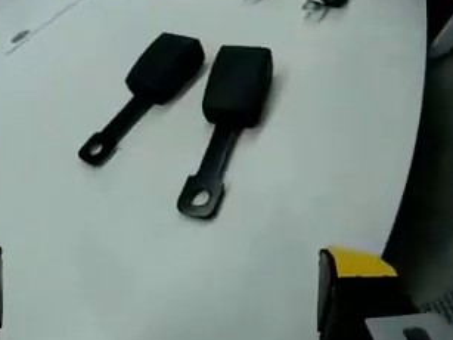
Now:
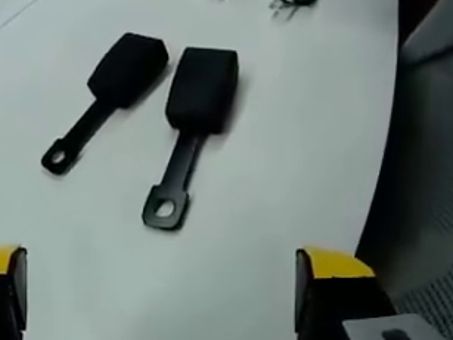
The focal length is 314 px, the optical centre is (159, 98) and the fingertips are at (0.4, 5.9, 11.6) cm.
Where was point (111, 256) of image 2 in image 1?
[145, 245]
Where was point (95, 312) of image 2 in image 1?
[124, 301]
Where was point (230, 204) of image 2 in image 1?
[266, 196]
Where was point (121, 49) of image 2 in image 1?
[158, 48]
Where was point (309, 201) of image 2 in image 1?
[340, 196]
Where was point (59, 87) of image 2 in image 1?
[96, 86]
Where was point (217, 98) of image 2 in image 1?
[252, 94]
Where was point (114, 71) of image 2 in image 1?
[151, 70]
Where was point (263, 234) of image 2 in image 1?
[297, 227]
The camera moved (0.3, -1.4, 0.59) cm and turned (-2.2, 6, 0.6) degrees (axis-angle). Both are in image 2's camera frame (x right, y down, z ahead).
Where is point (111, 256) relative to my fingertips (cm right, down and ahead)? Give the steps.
In image 1: (145, 245)
Lens distortion: too large to triangulate
Depth by eye ≈ 19.1 cm
Right of the camera ≈ -3.2 cm
Down from the camera ≈ 10.6 cm
Offset = (right, down, depth) − fingertips = (-3.2, 10.6, 19.1) − (0.4, 5.9, 11.6) = (-3.6, 4.7, 7.5) cm
If I closed now, would that point be between the fingertips? no
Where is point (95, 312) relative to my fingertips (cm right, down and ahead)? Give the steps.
In image 1: (124, 301)
Lens distortion: too large to triangulate
Depth by eye ≈ 16.5 cm
Right of the camera ≈ -4.1 cm
Down from the camera ≈ 13.7 cm
Offset = (right, down, depth) − fingertips = (-4.1, 13.7, 16.5) − (0.4, 5.9, 11.6) = (-4.5, 7.8, 4.9) cm
If I closed now, would that point be between the fingertips? no
